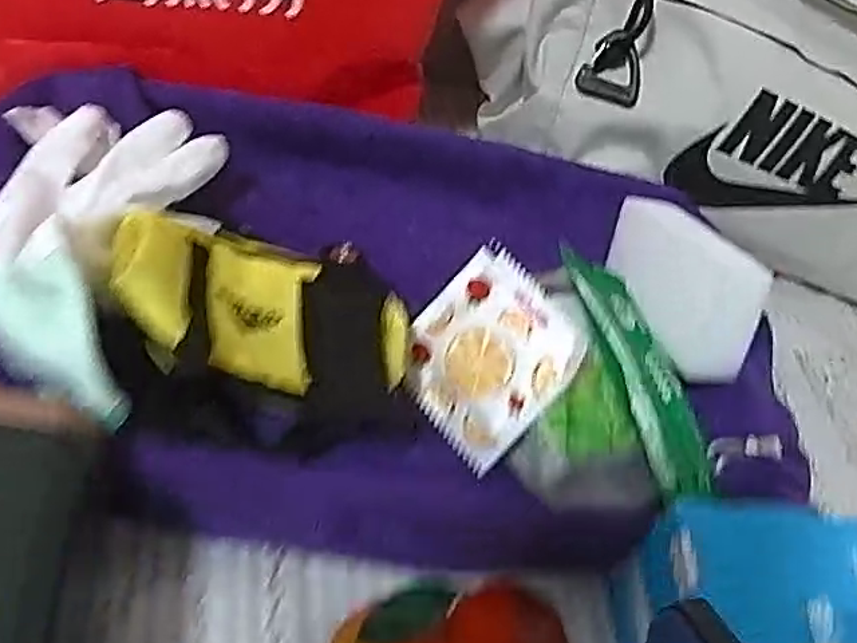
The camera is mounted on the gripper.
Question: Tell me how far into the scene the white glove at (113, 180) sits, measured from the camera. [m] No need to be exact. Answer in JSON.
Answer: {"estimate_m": 0.32}

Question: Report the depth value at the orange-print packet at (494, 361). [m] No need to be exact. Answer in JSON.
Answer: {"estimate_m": 0.30}

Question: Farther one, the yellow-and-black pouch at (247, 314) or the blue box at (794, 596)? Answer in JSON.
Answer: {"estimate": "yellow-and-black pouch"}

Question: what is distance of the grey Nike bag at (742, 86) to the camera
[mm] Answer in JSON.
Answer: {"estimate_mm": 361}

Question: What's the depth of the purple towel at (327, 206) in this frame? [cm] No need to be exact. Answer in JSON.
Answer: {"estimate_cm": 39}

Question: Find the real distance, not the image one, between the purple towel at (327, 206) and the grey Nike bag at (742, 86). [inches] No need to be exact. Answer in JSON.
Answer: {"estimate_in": 9}

